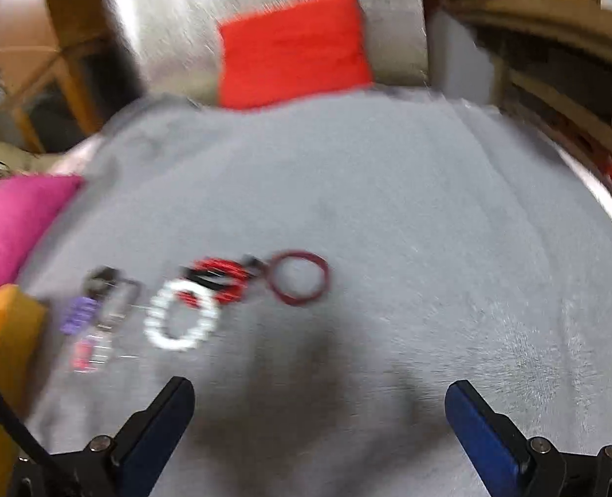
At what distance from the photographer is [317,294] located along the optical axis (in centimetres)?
21.0

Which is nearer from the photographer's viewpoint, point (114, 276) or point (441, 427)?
point (441, 427)

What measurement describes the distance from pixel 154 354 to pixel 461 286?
23.0 cm

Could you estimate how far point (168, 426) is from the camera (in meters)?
0.077

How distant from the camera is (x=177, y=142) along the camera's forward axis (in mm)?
537

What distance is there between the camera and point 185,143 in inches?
20.65

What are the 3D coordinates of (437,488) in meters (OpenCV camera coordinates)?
(0.067, 0.120, 0.106)

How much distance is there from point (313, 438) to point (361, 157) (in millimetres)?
296

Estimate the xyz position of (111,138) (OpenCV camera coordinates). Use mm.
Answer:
(-460, -278, 580)

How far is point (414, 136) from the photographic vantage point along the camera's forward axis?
1.190 feet

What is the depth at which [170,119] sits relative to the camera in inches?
23.26

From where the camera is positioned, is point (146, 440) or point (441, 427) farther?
point (441, 427)

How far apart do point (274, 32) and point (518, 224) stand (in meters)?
0.791

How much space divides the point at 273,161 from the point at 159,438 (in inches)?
13.64

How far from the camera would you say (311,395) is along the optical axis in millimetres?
157

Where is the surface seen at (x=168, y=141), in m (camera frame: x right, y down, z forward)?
(-0.279, -0.226, 0.547)

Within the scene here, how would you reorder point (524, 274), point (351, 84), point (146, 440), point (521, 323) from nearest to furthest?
point (146, 440) → point (521, 323) → point (524, 274) → point (351, 84)

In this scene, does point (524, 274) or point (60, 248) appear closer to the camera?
point (524, 274)

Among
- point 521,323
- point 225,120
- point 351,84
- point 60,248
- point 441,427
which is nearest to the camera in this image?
point 441,427

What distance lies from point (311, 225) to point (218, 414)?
0.170m

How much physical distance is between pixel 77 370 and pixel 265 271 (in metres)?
0.200

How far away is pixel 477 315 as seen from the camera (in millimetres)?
171

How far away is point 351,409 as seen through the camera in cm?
14.7
